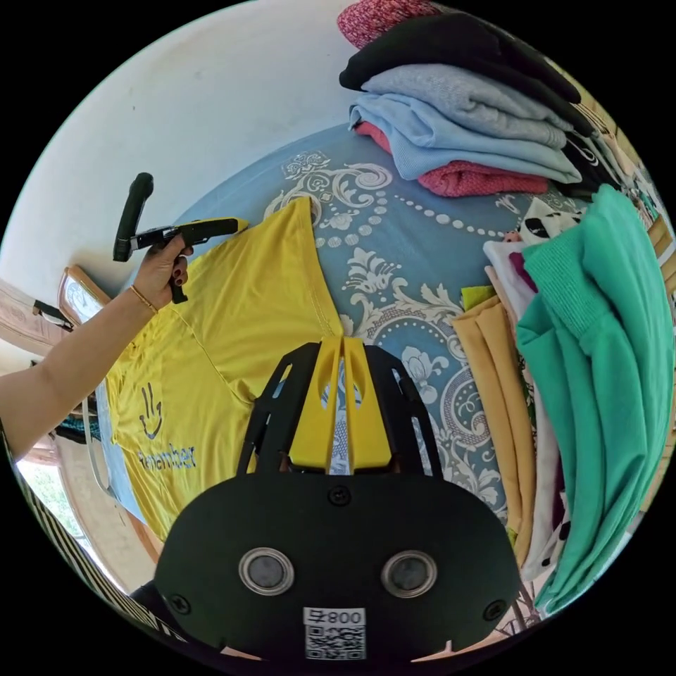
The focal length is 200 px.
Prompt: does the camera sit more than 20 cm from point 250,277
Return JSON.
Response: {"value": true}

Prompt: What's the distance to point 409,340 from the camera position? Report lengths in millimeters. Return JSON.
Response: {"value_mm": 191}

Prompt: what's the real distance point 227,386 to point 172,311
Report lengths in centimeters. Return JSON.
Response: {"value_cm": 23.7}

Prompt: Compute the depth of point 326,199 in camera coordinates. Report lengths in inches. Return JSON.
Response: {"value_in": 10.5}

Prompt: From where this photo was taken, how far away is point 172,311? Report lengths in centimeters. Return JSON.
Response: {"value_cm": 31.2}

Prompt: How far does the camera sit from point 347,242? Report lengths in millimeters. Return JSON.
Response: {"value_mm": 237}

